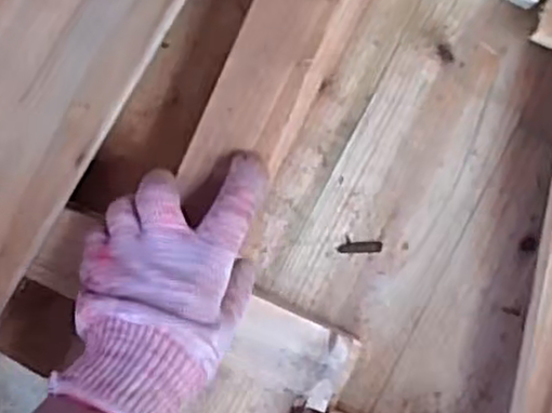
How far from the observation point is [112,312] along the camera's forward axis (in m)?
0.429

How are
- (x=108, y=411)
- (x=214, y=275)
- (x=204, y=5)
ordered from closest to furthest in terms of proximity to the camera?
(x=108, y=411) → (x=214, y=275) → (x=204, y=5)

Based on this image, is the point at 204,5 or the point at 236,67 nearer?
the point at 236,67

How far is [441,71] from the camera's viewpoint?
21.65 inches

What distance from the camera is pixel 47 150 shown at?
0.468m

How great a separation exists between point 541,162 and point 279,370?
0.239 metres

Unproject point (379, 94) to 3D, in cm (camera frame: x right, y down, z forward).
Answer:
(7.5, -8.2, 54.5)

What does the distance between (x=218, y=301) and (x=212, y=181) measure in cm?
7.7

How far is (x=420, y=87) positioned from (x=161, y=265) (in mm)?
237

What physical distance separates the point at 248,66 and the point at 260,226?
124 mm

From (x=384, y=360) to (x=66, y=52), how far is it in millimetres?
310

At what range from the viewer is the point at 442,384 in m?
0.563

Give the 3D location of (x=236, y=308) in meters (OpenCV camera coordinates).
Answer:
(-0.025, 0.062, 0.476)

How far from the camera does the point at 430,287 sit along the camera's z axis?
0.559 m

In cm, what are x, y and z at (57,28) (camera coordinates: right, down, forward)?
(-13.9, -11.3, 46.1)

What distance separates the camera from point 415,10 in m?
0.544

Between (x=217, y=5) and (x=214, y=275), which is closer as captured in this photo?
(x=214, y=275)

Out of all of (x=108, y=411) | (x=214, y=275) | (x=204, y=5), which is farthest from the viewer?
(x=204, y=5)

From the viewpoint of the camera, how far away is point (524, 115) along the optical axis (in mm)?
551

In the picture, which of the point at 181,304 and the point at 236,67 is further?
the point at 236,67

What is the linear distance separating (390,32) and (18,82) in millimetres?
263

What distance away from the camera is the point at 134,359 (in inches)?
16.59

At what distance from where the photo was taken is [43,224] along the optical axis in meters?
0.471
